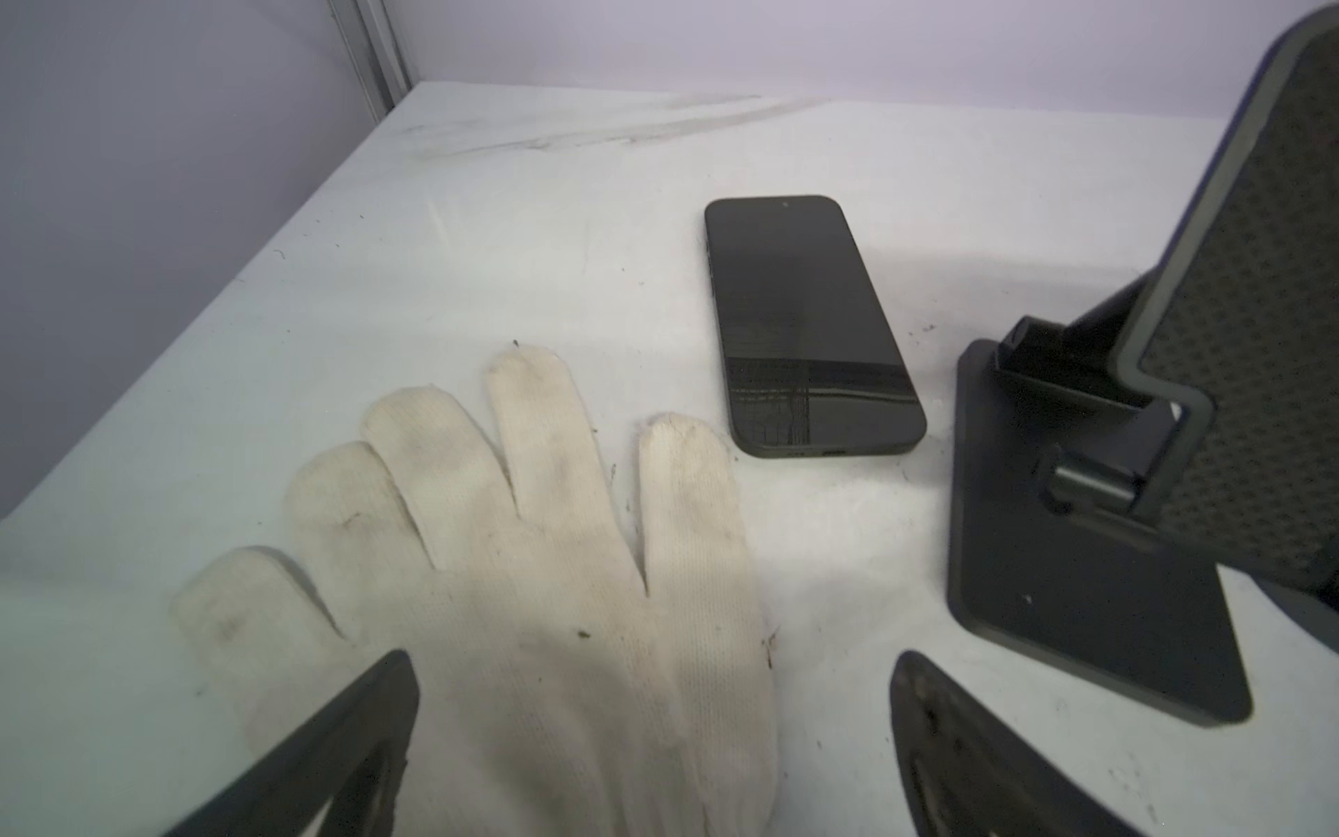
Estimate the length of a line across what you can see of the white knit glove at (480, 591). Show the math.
Physical span ≈ 17.1 cm
Opposite edges: (182, 591), (757, 591)
Span in the image = 757 − 182 = 575 px
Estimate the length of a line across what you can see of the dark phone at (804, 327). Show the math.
Physical span ≈ 7.6 cm
Opposite edges: (718, 339), (885, 316)
Span in the image = √((885 − 718)² + (339 − 316)²) = 169 px
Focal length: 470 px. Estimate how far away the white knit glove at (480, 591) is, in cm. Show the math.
Distance from the camera = focal length × physical span ÷ span in the image = 470 × 17.1 ÷ 575 = 14.0 cm
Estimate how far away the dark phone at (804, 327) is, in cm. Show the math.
Distance from the camera = focal length × physical span ÷ span in the image = 470 × 7.6 ÷ 169 = 21.1 cm
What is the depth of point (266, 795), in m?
0.061
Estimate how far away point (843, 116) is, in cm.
33.4
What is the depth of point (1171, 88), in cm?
34.9
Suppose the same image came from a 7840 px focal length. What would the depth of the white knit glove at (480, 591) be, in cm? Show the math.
Distance from the camera = focal length × physical span ÷ span in the image = 7840 × 17.1 ÷ 575 = 233.2 cm
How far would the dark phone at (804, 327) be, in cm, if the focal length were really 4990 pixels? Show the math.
Distance from the camera = focal length × physical span ÷ span in the image = 4990 × 7.6 ÷ 169 = 224.4 cm
